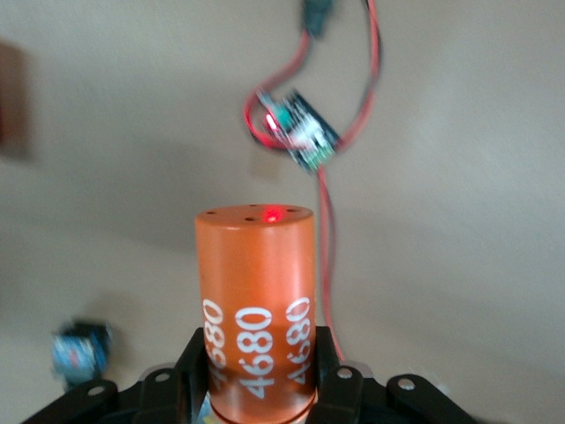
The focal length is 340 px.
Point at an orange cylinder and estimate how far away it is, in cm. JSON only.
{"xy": [256, 247], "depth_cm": 11.3}
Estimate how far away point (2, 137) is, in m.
0.263
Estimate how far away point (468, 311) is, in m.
0.290
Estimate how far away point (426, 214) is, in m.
0.268
